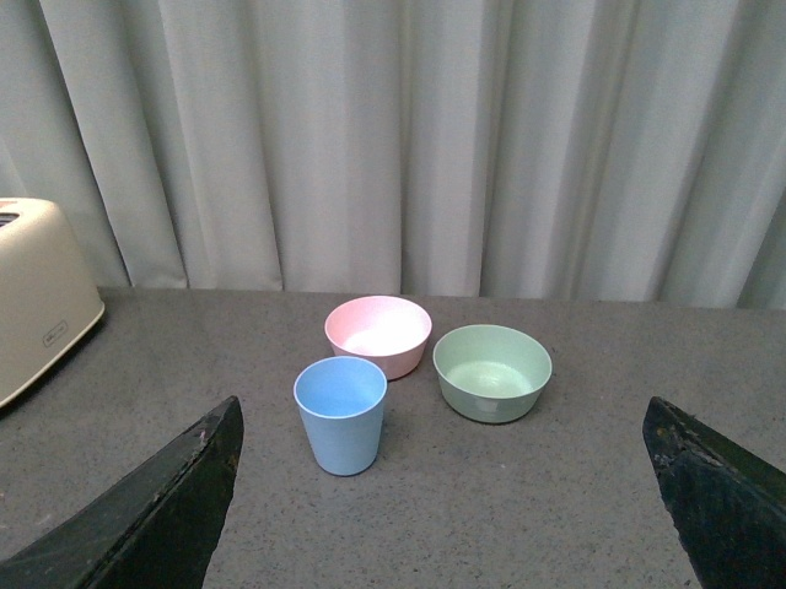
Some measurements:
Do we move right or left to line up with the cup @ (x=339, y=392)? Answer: left
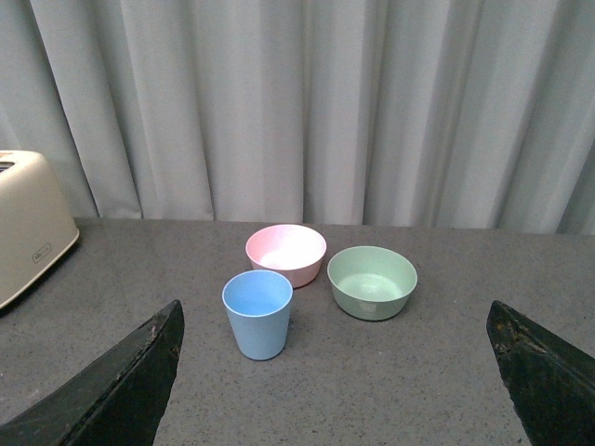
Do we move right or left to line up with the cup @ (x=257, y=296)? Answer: left
